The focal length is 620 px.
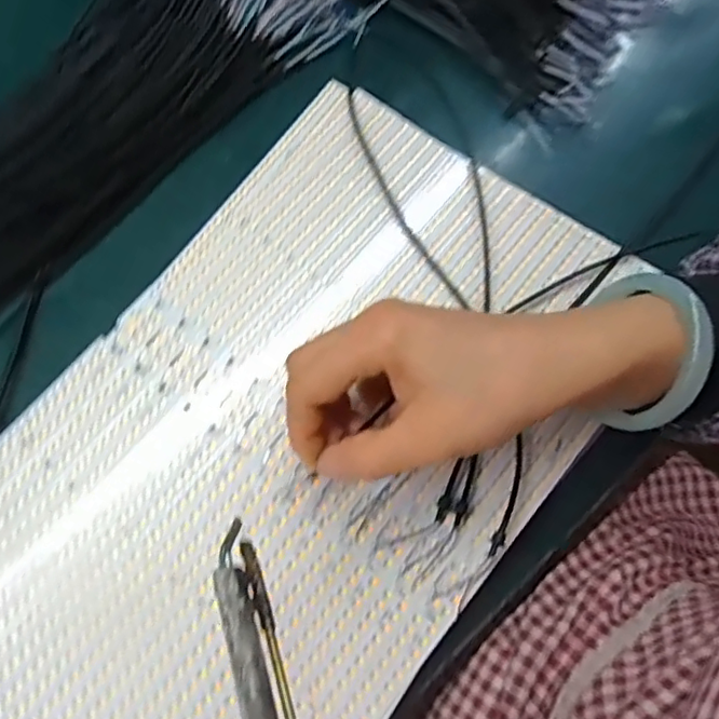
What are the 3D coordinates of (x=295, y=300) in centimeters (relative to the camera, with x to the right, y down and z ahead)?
(-4.0, -3.1, 36.0)

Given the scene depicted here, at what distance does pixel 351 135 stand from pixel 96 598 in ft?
1.01

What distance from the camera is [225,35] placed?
1.421 ft

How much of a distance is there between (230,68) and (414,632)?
37.1cm

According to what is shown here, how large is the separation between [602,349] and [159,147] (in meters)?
0.29

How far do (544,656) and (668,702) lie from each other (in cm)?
6.7

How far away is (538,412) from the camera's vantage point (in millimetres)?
261

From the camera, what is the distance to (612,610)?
365 millimetres

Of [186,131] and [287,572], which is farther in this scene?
[186,131]

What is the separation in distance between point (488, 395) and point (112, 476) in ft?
0.62

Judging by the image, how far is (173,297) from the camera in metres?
0.35

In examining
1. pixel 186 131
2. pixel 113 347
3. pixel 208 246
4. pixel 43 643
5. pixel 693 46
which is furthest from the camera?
pixel 693 46

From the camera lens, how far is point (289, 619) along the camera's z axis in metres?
0.29

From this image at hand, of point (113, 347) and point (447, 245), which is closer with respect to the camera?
point (113, 347)

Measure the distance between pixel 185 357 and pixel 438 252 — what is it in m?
0.16

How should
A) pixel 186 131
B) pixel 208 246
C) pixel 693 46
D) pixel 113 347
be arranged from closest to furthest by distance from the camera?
pixel 113 347, pixel 208 246, pixel 186 131, pixel 693 46

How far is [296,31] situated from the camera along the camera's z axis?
46.5cm

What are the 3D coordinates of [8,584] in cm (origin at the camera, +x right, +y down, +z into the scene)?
(-17.4, 11.1, 26.9)

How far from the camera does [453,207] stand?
39.7 cm

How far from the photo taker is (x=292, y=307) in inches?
14.10

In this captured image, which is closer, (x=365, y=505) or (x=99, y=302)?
(x=365, y=505)

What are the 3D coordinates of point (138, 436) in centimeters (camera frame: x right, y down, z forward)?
(-11.9, 4.2, 31.3)

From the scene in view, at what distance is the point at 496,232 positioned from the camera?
1.294ft
